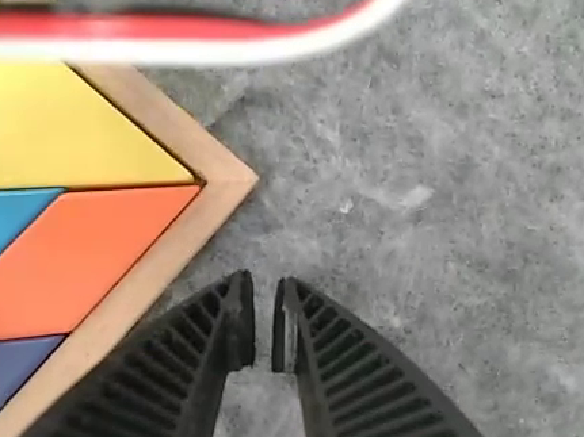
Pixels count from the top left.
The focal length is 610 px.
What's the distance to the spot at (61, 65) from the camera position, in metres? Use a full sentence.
The range from the camera to the spot at (61, 65) is 0.164 m.
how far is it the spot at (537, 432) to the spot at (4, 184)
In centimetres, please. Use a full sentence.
Measured point to point, the spot at (537, 432) and the spot at (4, 184) are 16.2 cm apart.
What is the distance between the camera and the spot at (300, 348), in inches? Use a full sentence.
Seen from the camera, the spot at (300, 348) lies at a depth of 4.5 in.
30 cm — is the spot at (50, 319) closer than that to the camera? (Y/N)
Y
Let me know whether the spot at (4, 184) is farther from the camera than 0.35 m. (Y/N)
N
